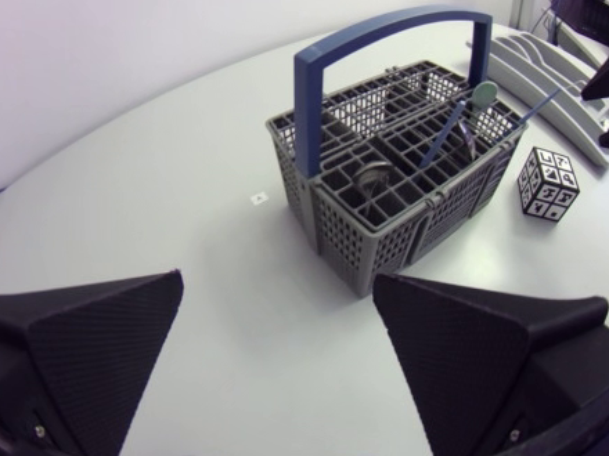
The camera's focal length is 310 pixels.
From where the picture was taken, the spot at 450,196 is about 235 mm away.
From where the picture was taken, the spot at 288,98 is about 487 mm away.
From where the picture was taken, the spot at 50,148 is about 488 mm away.
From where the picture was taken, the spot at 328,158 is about 232 mm away.
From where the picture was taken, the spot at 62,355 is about 44 mm away.
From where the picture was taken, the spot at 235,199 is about 374 mm away.
